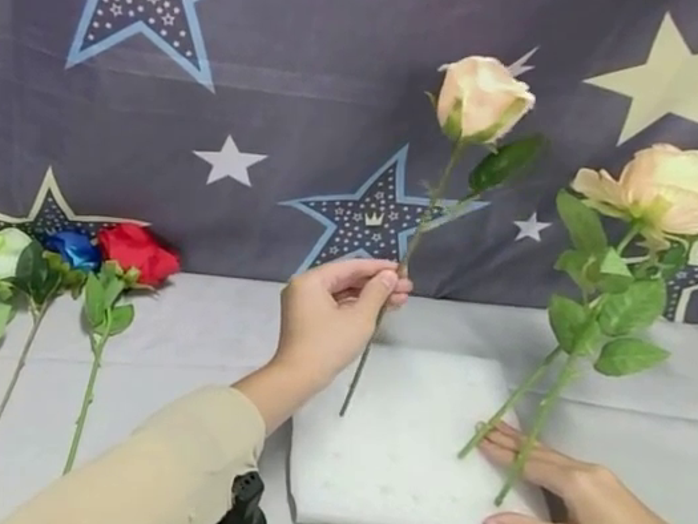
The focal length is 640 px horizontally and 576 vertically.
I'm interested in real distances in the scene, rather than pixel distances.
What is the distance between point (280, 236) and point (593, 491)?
1.131ft

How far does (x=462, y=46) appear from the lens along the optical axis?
1.598 ft

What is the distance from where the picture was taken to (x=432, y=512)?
523mm

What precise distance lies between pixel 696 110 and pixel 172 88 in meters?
0.410

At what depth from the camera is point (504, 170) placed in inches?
18.44

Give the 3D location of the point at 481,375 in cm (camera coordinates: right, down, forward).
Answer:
(11.3, 11.2, 63.5)

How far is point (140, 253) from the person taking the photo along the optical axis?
0.610 metres

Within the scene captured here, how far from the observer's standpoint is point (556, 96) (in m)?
0.590

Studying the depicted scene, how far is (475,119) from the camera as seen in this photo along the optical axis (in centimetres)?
44.1

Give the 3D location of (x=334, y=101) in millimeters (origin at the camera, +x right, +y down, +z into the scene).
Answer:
(-12, -141, 510)

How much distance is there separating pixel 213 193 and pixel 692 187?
366 mm

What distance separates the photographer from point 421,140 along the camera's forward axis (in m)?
0.590

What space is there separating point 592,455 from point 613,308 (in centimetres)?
15.4

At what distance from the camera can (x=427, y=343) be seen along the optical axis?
67.0 cm

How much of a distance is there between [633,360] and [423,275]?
0.256m

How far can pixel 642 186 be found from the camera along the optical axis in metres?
0.502

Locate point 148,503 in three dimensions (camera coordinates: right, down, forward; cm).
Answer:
(-10.3, 14.0, 32.9)
